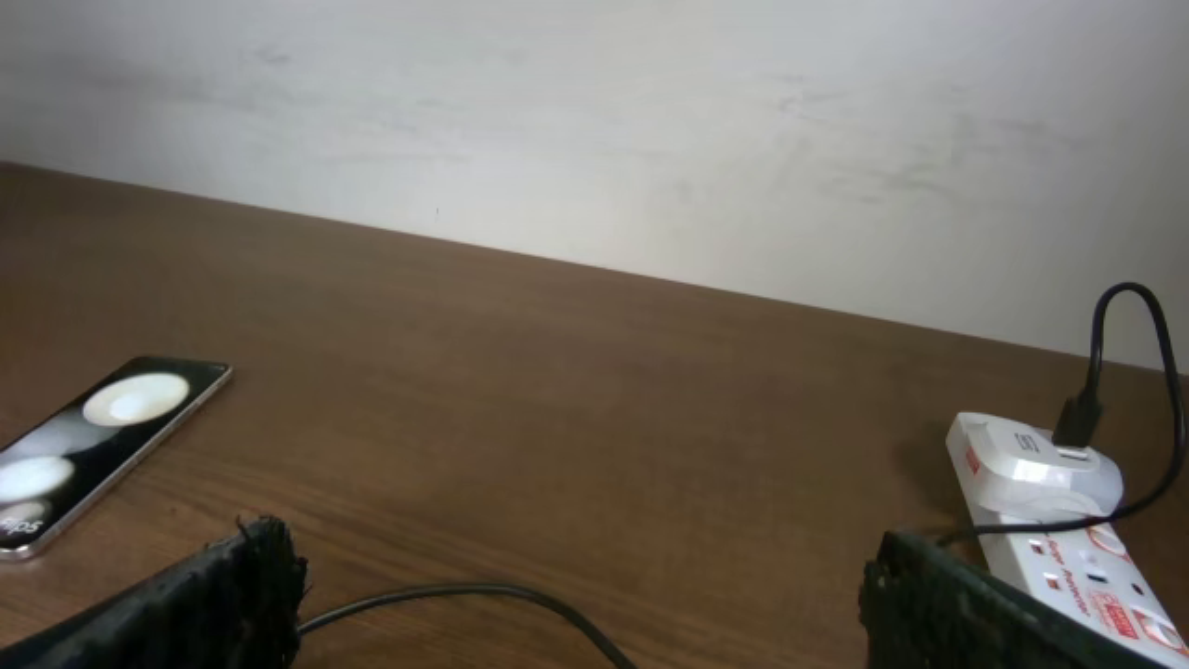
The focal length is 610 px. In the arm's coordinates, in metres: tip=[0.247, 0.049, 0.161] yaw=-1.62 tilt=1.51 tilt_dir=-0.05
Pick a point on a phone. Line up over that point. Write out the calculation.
Phone: pixel (71, 456)
Spot straight below the gripper: below the image
Error right in the image ≈ -0.284 m
Error up in the image ≈ 0.194 m
Image right, in the arm's axes = (cos(yaw), sin(yaw)) = (cos(-1.62), sin(-1.62)) = (-0.049, -0.999)
Image up, in the arm's axes = (-sin(yaw), cos(yaw)) = (0.999, -0.049)
Move = error right × image right + error up × image up = -0.284 × (-0.049, -0.999) + 0.194 × (0.999, -0.049) = (0.208, 0.274) m
Goal = tip + move = (0.247, 0.049) + (0.208, 0.274) = (0.455, 0.323) m
Length of the move = √(0.208² + 0.274²) = 0.344 m
Lined up before moving (within 0.02 m)? 0.344 ≥ 0.02, so no
